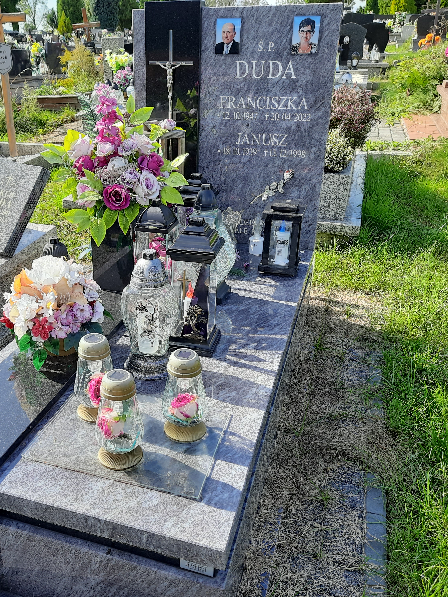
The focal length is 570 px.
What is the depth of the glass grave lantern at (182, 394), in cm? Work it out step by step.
Opposite edges: (184, 348), (184, 441)
Actual size ≈ 21.0 cm
Apparent size = 441 − 348 = 93 px
Depth = focal length × actual size / apparent size = 570 × 21.0 / 93 = 128.7 cm
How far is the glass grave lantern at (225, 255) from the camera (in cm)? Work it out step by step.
Opposite edges: (198, 192), (229, 290)
Actual size ≈ 34.8 cm
Apparent size = √((229 − 198)² + (290 − 192)²) = 103 px
Depth = focal length × actual size / apparent size = 570 × 34.8 / 103 = 192.6 cm
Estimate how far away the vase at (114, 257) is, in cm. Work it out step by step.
Opposite edges: (115, 221), (120, 292)
Actual size ≈ 25.6 cm
Apparent size = √((120 − 115)² + (292 − 221)²) = 71 px
Depth = focal length × actual size / apparent size = 570 × 25.6 / 71 = 205.5 cm
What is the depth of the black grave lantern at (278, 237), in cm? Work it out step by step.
Opposite edges: (285, 199), (276, 273)
Actual size ≈ 28.9 cm
Apparent size = √((285 − 276)² + (273 − 199)²) = 75 px
Depth = focal length × actual size / apparent size = 570 × 28.9 / 75 = 219.6 cm
